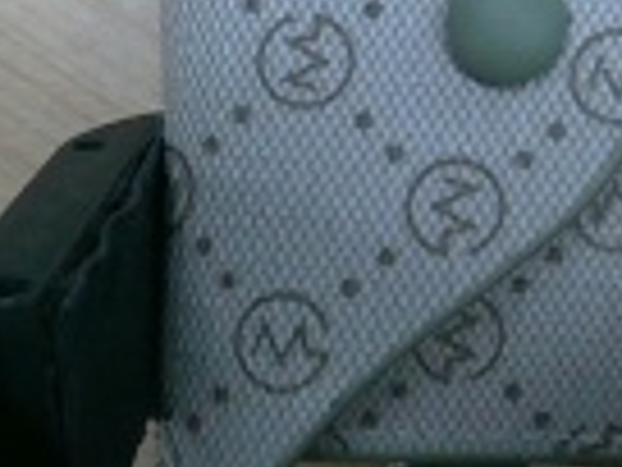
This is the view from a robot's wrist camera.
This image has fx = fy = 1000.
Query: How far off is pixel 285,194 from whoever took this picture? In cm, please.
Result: 7.9 cm
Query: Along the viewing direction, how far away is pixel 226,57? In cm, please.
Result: 7.8 cm
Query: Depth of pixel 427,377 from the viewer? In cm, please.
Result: 8.1 cm
